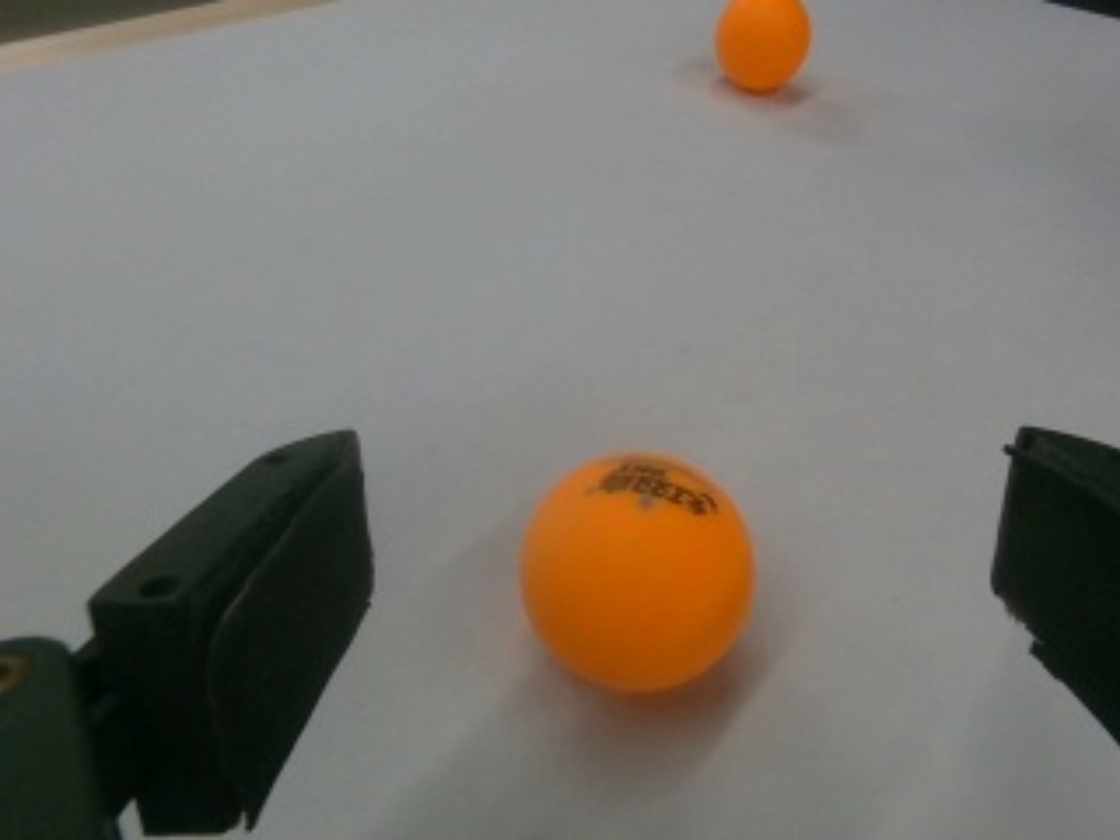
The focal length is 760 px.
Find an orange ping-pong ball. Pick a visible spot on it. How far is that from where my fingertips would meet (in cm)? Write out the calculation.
Where the fingertips would meet: at (670, 470), depth ≈ 11.4 cm
Orange ping-pong ball: at (761, 40), depth ≈ 30.9 cm
Ahead = object depth − fingertip depth = 30.9 − 11.4 = 19.5 cm
Right of the fingertips ≈ 5.4 cm
Down from the fingertips ≈ -16.3 cm
Distance = √(ahead² + right² + down²) = √(19.5² + 5.4² + (-16.3)²) = 26.0 cm
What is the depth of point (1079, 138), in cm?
31.8
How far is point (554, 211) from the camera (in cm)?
25.5
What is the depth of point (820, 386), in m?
0.201
